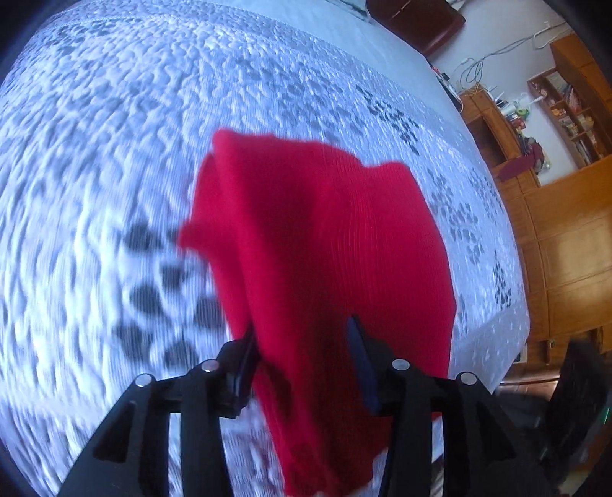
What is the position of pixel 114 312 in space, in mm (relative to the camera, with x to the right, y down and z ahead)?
(-104, 29, 94)

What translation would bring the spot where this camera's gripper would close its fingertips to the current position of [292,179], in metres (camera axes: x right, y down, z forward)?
(-0.009, -0.093, 0.031)

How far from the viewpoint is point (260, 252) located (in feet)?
0.414

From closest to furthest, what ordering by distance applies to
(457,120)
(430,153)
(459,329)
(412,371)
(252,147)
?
(412,371)
(252,147)
(459,329)
(430,153)
(457,120)

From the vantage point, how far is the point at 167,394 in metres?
0.062

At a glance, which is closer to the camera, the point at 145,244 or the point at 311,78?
the point at 145,244

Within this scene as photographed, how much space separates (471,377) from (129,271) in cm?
17.1

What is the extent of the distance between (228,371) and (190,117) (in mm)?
200

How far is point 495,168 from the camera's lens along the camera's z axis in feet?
4.475

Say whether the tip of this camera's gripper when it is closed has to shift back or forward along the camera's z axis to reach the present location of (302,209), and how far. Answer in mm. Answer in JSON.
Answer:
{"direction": "forward", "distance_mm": 26}

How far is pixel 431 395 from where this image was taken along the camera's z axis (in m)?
0.062

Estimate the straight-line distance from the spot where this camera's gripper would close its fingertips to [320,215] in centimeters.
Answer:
7.4

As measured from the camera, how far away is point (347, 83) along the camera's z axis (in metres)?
0.343

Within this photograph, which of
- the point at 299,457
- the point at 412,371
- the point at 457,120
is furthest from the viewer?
the point at 457,120

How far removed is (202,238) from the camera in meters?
0.132

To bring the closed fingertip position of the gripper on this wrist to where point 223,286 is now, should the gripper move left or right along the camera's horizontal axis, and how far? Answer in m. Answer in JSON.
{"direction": "left", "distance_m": 0.047}

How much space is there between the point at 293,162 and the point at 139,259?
129 millimetres

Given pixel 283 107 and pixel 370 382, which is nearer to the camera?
pixel 370 382

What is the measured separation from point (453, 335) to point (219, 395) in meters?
0.318

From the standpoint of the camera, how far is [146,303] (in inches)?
4.23

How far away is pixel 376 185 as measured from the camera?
213 millimetres

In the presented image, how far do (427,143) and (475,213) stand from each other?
0.203 metres

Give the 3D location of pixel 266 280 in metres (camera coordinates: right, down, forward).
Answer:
(-0.021, 0.011, 0.122)

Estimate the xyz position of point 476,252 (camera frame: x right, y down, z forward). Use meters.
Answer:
(0.349, -0.015, 0.386)

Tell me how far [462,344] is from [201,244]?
0.361 meters

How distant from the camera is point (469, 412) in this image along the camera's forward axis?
47 mm

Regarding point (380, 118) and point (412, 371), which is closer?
point (412, 371)
